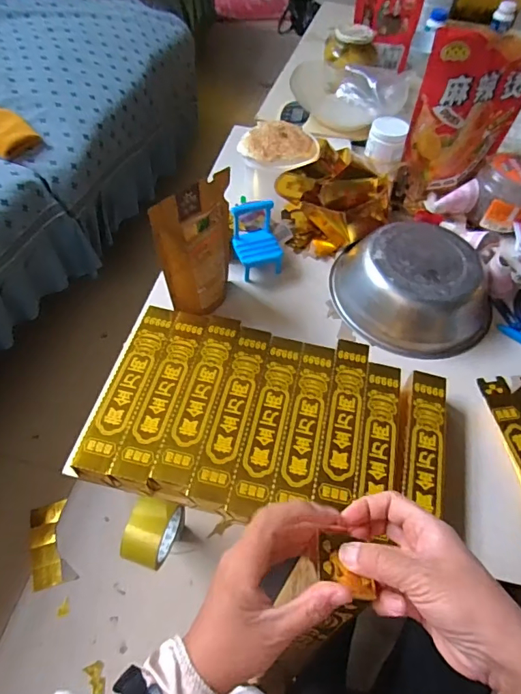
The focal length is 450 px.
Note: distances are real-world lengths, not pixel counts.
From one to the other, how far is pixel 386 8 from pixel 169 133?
776 mm

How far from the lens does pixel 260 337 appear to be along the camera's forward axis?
1.950ft

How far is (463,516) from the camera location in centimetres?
52.1

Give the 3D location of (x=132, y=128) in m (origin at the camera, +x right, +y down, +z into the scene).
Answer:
(-0.367, -0.627, 1.295)

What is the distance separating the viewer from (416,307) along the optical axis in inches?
24.75

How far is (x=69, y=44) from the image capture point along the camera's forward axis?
1.26m

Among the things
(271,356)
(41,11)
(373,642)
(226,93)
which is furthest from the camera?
(226,93)

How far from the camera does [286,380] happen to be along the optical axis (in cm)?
55.5

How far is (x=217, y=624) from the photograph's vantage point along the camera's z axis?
0.31 metres

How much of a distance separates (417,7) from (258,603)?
1.18 m

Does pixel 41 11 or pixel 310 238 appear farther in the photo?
pixel 41 11

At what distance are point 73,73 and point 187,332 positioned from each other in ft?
3.34

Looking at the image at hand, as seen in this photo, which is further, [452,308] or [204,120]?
[204,120]

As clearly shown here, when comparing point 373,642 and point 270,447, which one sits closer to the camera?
point 270,447

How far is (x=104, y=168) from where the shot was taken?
1.21 meters

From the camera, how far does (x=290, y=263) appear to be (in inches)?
29.04

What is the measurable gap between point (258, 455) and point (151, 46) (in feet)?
4.58

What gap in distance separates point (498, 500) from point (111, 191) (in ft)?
3.90

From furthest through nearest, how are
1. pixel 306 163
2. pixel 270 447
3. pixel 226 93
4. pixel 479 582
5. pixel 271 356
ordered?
pixel 226 93, pixel 306 163, pixel 271 356, pixel 270 447, pixel 479 582

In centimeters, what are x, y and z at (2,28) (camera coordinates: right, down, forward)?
(-71.2, -87.7, 124.4)

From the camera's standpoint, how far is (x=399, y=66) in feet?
3.45

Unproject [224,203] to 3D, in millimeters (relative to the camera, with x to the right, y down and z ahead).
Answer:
(-47, -190, 596)

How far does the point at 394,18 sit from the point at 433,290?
73.5 centimetres
